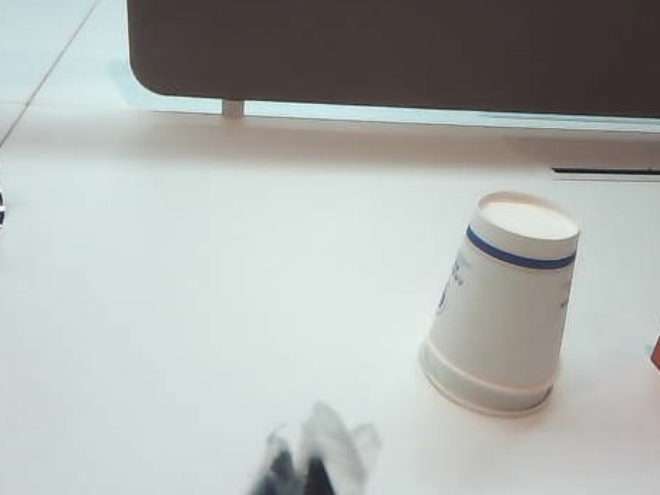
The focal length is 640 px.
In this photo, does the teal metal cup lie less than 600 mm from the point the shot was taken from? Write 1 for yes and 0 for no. Not in the image.
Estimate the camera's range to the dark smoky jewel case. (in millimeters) No dark smoky jewel case visible.
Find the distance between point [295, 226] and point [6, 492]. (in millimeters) 268
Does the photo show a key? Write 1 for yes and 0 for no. 0
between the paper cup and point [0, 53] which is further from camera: point [0, 53]
